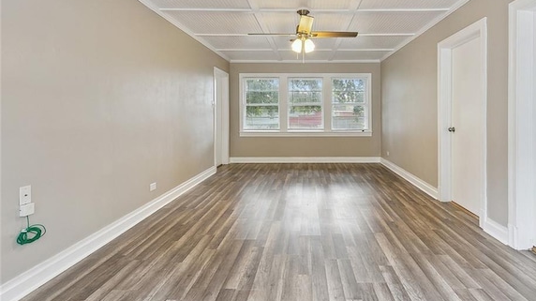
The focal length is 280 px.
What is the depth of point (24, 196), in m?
1.923
